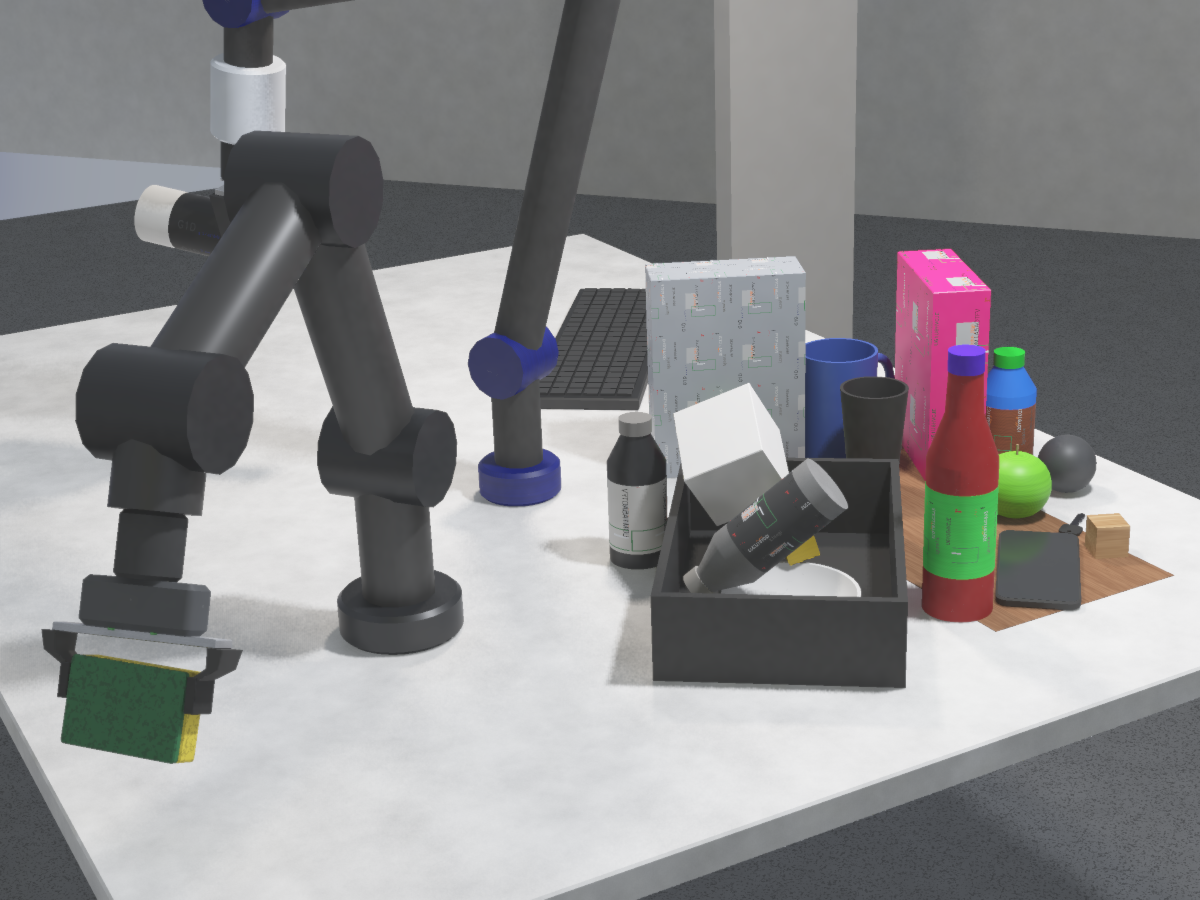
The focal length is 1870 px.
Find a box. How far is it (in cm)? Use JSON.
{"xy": [729, 452], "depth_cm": 159.3}
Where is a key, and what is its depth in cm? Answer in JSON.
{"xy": [1073, 526], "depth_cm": 174.1}
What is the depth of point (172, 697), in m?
1.218
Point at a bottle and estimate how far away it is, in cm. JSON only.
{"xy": [636, 494], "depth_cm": 166.7}
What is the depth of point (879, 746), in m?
1.389
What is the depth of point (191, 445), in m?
1.214
